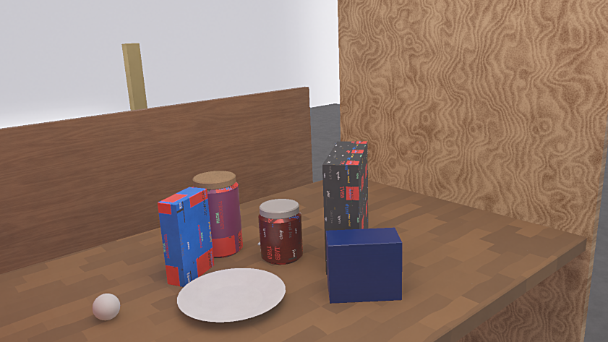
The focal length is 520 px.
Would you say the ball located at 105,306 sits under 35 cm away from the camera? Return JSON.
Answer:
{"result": false}
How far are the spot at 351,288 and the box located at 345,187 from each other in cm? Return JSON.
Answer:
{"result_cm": 16.2}
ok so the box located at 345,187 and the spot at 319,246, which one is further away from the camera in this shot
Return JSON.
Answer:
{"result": "spot at 319,246"}
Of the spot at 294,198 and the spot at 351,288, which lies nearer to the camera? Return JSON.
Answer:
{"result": "spot at 351,288"}
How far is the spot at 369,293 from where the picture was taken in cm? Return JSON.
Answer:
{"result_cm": 80.4}
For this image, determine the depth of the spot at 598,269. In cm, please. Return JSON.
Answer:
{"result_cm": 218.7}
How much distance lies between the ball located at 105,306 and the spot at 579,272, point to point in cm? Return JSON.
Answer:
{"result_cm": 89.0}
